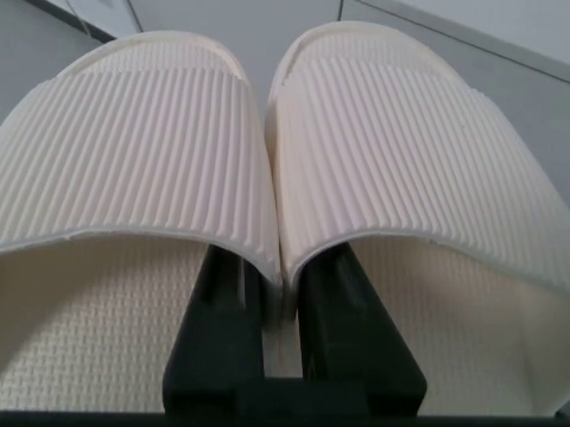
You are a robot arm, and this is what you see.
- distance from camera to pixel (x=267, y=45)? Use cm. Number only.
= 35.8
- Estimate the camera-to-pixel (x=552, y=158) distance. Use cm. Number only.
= 29.1
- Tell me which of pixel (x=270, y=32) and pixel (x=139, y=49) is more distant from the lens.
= pixel (x=270, y=32)
